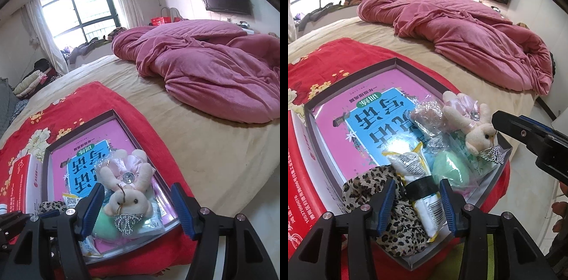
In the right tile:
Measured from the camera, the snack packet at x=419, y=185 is 5.0 in away.
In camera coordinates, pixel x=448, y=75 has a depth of 12.0 in.
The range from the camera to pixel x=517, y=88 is 14.0 in.
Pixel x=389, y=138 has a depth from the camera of 7.3 in.
